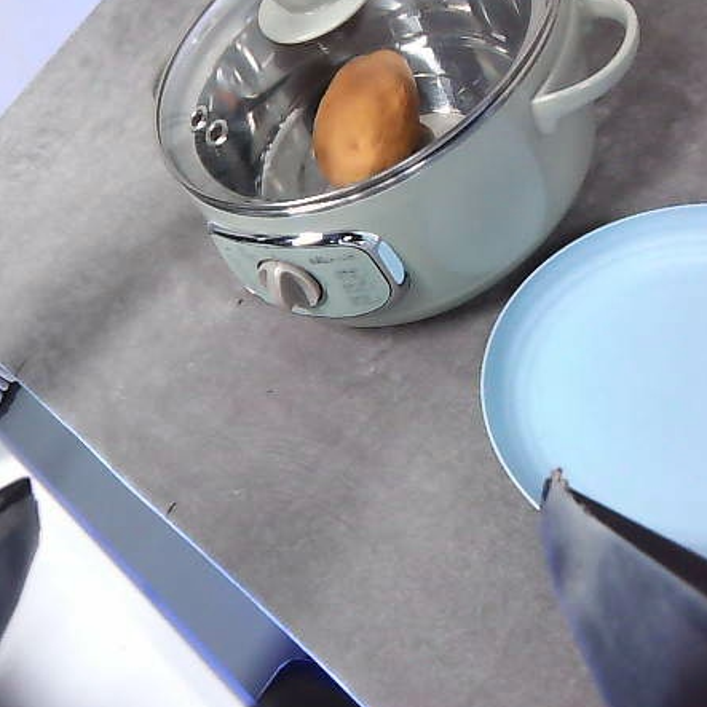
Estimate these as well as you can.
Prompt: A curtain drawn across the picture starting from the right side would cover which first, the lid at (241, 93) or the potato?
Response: The potato.

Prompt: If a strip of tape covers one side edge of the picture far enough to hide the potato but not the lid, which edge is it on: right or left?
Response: Right.

